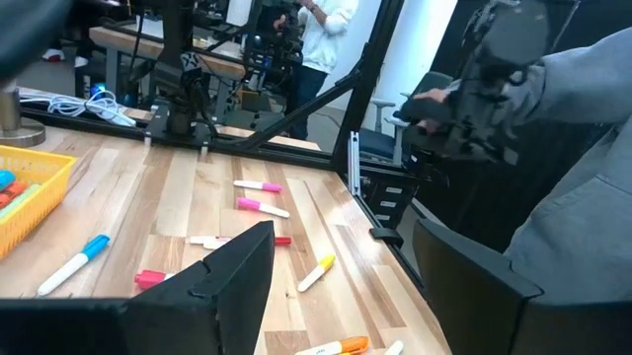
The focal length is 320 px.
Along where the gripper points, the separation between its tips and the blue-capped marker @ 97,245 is 205 millimeters.
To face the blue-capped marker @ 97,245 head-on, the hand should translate 253 millimeters left and 130 millimeters down.
